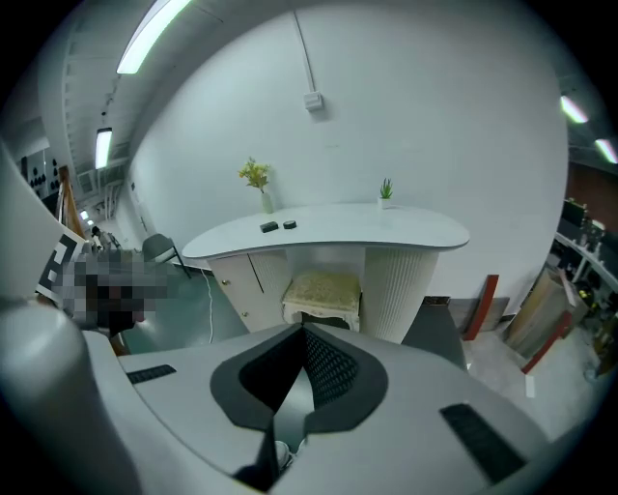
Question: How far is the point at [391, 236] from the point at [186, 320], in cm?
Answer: 182.4cm

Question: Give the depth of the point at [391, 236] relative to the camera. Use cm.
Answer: 37.0cm

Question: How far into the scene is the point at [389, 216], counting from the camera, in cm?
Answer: 52.1cm

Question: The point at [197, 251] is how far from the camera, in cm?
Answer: 51.9cm

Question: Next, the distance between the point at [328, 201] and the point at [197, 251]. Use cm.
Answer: 72.9cm

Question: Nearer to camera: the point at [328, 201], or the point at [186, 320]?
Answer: the point at [328, 201]

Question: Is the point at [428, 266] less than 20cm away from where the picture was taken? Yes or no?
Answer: no

